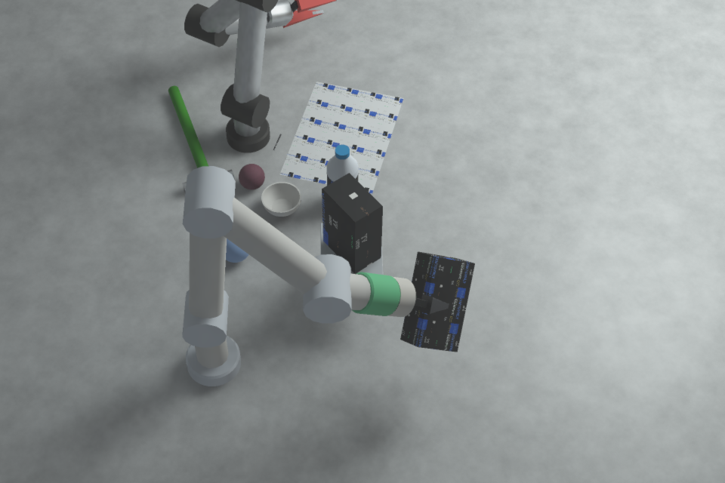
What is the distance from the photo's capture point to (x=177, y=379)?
221.8 cm

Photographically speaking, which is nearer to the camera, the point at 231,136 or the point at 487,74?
the point at 231,136

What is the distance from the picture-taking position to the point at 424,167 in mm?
2549

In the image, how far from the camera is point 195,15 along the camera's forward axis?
256.5 centimetres

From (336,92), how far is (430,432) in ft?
2.957

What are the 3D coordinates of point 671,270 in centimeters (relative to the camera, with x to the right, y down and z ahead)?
(63.9, 6.0, 238.6)

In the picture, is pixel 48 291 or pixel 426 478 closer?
pixel 426 478

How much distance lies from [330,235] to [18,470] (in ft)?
2.369

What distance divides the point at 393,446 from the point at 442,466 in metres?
0.099

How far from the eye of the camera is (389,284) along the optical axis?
6.483 feet

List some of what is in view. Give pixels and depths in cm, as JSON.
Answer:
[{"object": "box", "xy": [443, 287], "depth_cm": 205.8}]

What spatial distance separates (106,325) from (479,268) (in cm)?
76.5

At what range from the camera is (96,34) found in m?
2.799

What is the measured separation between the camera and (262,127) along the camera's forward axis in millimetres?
2572

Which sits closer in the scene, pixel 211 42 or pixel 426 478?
pixel 426 478

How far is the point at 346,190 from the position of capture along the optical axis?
2159 millimetres

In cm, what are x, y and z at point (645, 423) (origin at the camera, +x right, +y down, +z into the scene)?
(53.1, 34.1, 217.0)

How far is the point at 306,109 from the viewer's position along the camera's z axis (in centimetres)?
265.4
